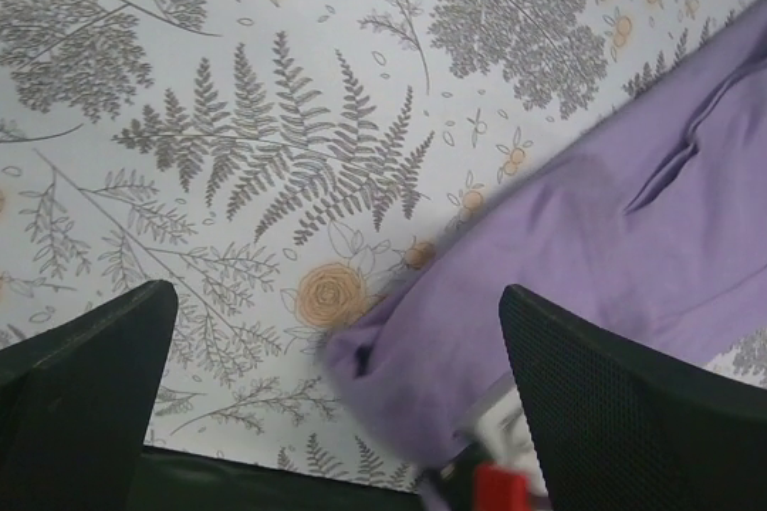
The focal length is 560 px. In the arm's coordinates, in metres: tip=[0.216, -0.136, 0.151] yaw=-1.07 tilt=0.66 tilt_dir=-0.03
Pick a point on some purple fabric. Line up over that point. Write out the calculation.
Purple fabric: pixel (659, 229)
Where the gripper would land: (233, 185)
Error right in the picture ≈ 0.279 m
Error up in the picture ≈ -0.049 m
Picture right, in the arm's axes = (cos(yaw), sin(yaw)) = (cos(-1.07), sin(-1.07)) = (0.480, -0.877)
Picture up, in the arm's axes = (-sin(yaw), cos(yaw)) = (0.877, 0.480)
Move = error right · picture right + error up · picture up = 0.279 · (0.480, -0.877) + (-0.049) · (0.877, 0.480) = (0.091, -0.268) m
Target = tip + move = (0.216, -0.136) + (0.091, -0.268) = (0.307, -0.404) m
Distance to move = √(0.091² + (-0.268)²) = 0.283 m
Lined up already (within 0.02 m)? 0.283 ≥ 0.02, so no
